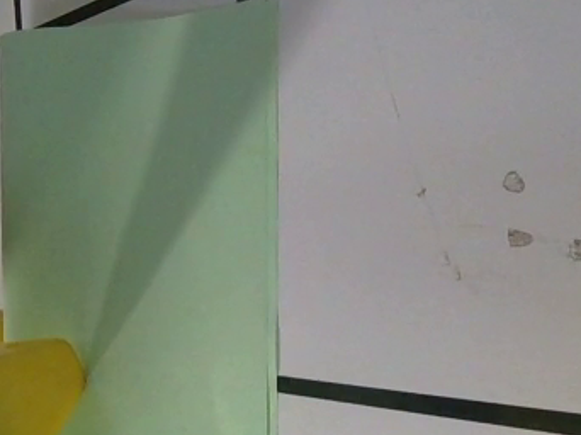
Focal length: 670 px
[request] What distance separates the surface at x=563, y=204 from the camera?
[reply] ~11.0 centimetres.
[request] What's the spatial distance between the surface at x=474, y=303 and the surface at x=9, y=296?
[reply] ~17.0 centimetres.
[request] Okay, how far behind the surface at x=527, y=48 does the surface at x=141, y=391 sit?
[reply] ~7.1 centimetres.
